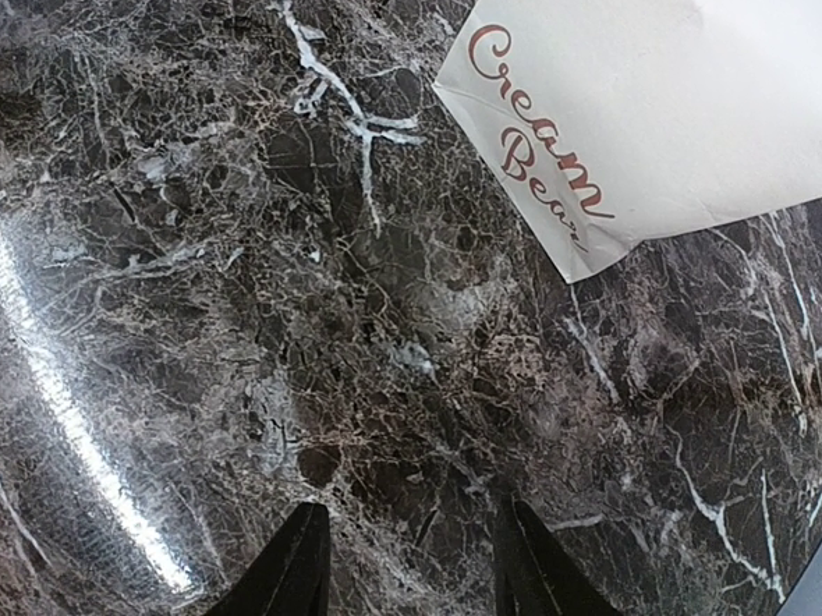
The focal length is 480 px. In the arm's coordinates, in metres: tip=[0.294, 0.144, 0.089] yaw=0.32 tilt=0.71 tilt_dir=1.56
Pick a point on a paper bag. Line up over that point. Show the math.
Paper bag: at (656, 92)
Spot straight below the gripper: (356, 466)
Gap right in the picture ≈ 0.063 m
Gap up in the picture ≈ 0.104 m
Picture right, in the arm's axes = (cos(yaw), sin(yaw)) = (cos(0.32), sin(0.32)) = (0.949, 0.315)
Picture up, in the arm's axes = (-sin(yaw), cos(yaw)) = (-0.315, 0.949)
Move = gap right × picture right + gap up × picture up = 0.063 × (0.949, 0.315) + 0.104 × (-0.315, 0.949) = (0.027, 0.119) m
New position = tip + move = (0.294, 0.144) + (0.027, 0.119) = (0.321, 0.263) m
Length of the move = √(0.027² + 0.119²) = 0.122 m
Lined up to begin with (within 0.02 m)? 0.122 ≥ 0.02, so no
